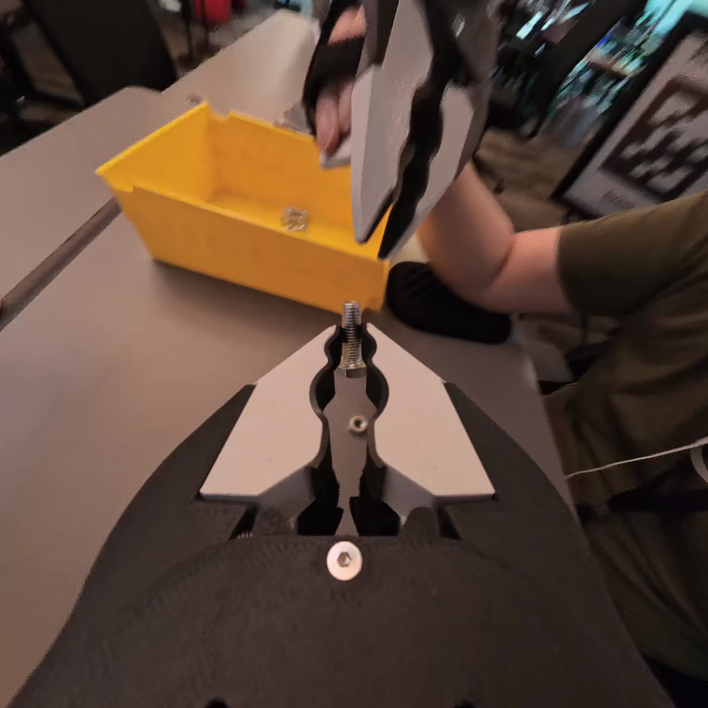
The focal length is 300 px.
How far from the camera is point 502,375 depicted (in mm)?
383

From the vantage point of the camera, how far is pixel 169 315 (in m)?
0.323

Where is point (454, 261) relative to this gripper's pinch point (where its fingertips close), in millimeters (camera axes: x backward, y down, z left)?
(-210, -99, -124)

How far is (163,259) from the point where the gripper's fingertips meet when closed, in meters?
0.322

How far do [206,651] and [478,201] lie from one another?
0.382 meters

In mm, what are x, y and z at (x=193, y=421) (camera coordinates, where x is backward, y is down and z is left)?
(-268, 61, 145)

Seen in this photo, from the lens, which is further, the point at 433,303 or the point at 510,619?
the point at 433,303

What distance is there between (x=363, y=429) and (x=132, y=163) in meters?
0.359

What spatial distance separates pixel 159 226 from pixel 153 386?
0.553 feet

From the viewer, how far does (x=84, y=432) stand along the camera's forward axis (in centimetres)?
24.4

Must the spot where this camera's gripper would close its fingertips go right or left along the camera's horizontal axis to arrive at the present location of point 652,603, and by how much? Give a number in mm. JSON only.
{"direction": "right", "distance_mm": 302}

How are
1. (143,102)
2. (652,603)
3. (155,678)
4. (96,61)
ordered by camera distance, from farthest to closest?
(96,61), (143,102), (652,603), (155,678)

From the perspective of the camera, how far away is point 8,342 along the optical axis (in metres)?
0.270

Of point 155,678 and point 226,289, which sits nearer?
point 155,678

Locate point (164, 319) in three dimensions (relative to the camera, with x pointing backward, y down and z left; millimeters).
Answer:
(-318, -37, 203)

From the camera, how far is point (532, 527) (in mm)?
58

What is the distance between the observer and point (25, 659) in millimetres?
174

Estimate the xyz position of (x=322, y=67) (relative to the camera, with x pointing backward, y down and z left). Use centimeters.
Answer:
(-14.2, -13.7, 1.5)

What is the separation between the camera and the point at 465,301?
1.366 feet

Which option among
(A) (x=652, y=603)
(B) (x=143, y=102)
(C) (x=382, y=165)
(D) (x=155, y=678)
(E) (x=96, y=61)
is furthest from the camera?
(E) (x=96, y=61)

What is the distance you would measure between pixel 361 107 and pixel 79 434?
307 millimetres

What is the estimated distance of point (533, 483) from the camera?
66mm

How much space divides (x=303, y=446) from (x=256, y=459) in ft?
0.037

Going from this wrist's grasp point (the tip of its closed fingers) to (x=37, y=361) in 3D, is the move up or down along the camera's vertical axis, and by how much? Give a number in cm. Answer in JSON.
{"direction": "down", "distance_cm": 2.1}

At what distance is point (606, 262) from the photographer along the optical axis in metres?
0.313

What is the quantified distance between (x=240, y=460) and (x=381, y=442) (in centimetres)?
3.5

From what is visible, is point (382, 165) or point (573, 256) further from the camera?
point (573, 256)
